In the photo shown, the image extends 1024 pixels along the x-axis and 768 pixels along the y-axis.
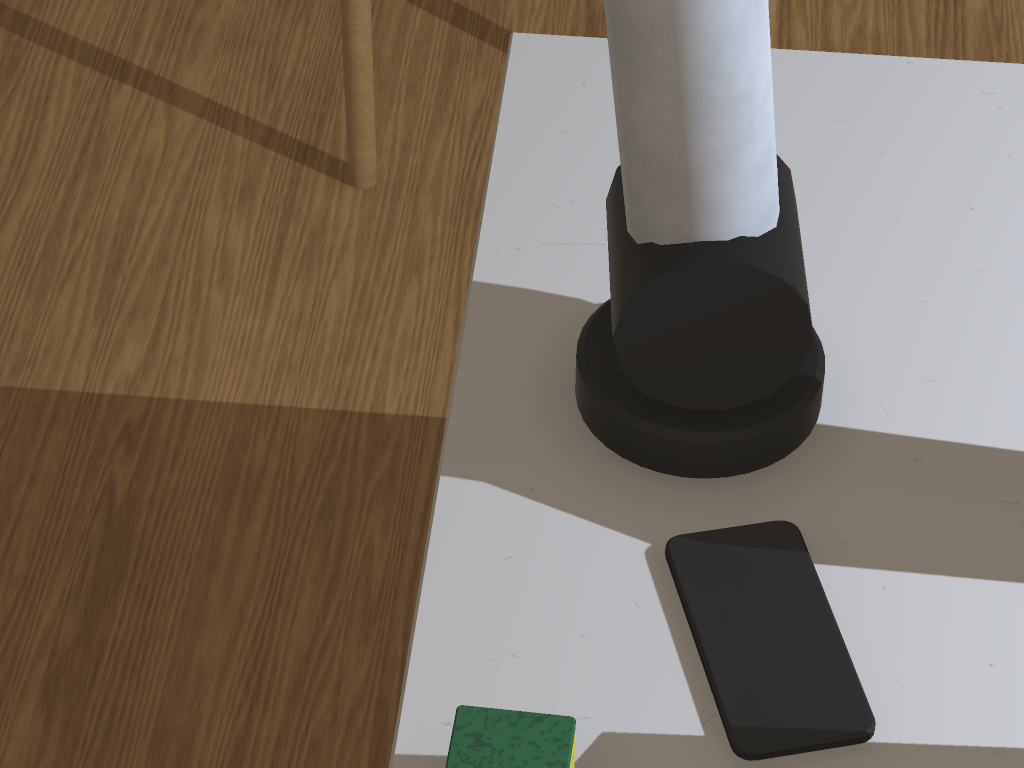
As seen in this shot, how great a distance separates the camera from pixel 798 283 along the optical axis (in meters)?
1.414

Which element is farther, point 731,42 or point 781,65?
point 781,65

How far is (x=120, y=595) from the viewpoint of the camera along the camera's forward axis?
227.4 cm

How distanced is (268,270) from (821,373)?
1159 mm

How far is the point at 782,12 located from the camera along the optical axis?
2896 mm

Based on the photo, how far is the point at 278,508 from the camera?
235.0cm

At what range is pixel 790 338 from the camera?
142.5 cm

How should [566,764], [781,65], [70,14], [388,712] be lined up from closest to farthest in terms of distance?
[566,764] < [781,65] < [388,712] < [70,14]

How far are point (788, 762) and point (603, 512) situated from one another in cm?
19.2

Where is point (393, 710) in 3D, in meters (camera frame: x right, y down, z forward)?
(-0.095, 0.261, 2.185)

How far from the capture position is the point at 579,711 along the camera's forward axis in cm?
136.2

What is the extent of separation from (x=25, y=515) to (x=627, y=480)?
0.986 metres

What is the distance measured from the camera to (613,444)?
1.489m

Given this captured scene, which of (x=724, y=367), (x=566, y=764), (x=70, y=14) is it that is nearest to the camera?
(x=566, y=764)

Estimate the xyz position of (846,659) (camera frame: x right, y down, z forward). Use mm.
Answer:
(169, 139, 1378)

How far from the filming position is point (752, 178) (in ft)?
4.549

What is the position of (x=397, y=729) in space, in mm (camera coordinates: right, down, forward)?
(-57, 171, 1354)

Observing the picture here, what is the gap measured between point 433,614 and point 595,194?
14.07 inches

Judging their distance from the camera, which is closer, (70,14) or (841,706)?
(841,706)

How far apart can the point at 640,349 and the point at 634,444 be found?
69 millimetres

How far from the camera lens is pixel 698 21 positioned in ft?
4.298

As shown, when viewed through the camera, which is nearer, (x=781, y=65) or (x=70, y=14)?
(x=781, y=65)

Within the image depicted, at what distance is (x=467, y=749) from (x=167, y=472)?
112.8cm
